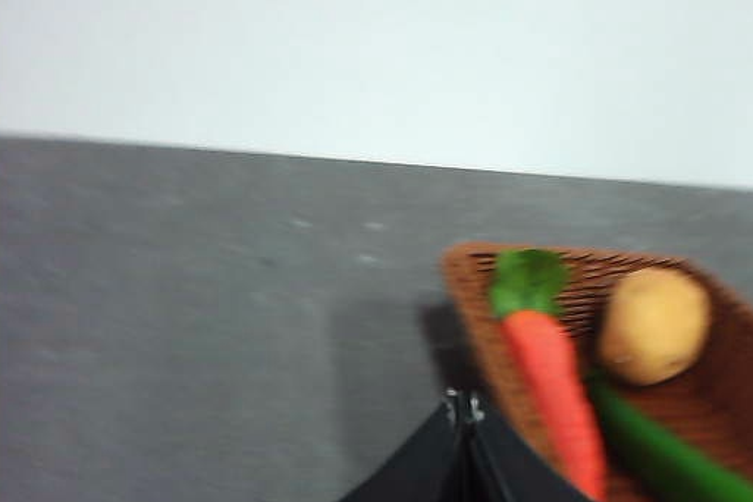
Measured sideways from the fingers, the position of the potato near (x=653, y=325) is 0.109 metres to the right.
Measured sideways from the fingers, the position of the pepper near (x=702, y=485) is 0.107 metres to the right.
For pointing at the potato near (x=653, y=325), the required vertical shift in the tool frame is down.
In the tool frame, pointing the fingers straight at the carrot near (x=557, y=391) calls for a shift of 0.047 metres to the right and 0.101 metres down.
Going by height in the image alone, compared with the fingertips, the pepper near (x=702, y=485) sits lower.
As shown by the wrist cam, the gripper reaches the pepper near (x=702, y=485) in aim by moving down.
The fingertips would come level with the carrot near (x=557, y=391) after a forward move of 0.186 metres.
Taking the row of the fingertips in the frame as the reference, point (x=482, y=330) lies above it.
